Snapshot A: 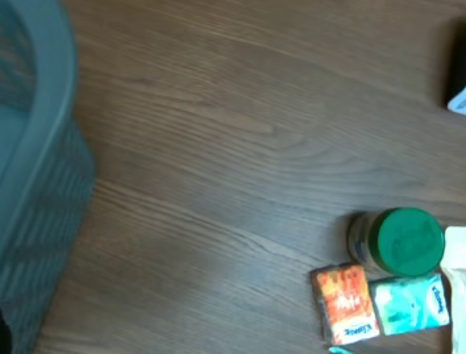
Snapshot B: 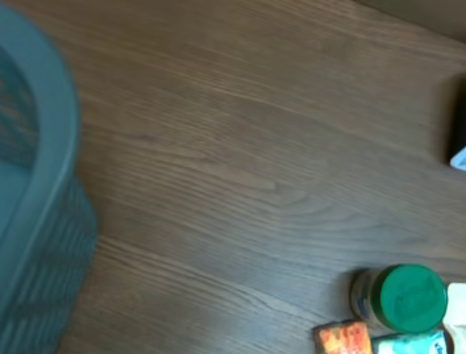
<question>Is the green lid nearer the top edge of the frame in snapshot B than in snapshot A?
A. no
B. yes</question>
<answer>A. no</answer>
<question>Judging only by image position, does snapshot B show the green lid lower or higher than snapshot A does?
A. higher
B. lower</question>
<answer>B. lower</answer>
